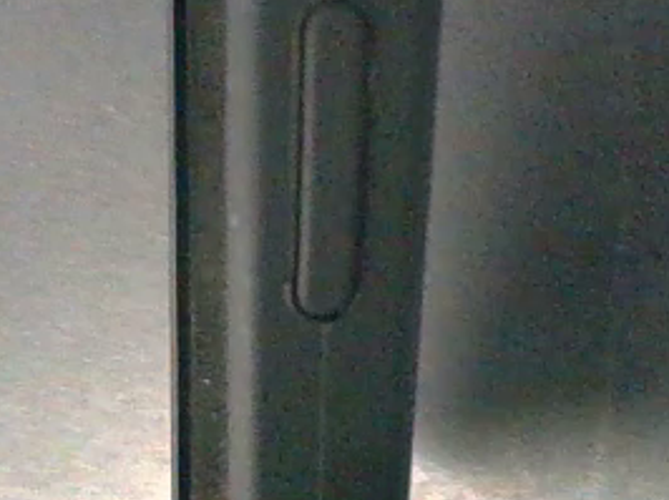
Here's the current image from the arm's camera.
distance from camera to the spot at pixel (524, 169)?
Roughly 150 mm.
Depth comparison between the spot at pixel (41, 375) and the spot at pixel (539, 152): which is farther?
The spot at pixel (41, 375) is the more distant one.
Say the depth of the spot at pixel (599, 320).
The spot at pixel (599, 320) sits about 147 mm away.
How far is the spot at pixel (640, 129) from me, looking through this camera?
Maybe 140 mm.
